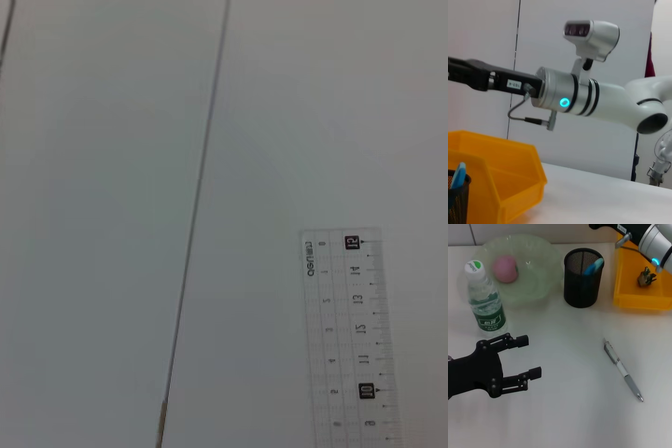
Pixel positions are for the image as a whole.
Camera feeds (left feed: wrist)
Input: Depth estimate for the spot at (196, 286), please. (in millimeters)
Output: ~489mm
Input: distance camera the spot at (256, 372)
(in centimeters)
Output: ~45.2cm
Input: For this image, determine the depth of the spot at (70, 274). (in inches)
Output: ~23.3in
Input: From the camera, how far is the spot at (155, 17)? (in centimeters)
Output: ~59.2cm
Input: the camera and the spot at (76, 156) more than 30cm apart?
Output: yes
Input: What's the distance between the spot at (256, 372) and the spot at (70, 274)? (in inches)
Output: ~9.5in
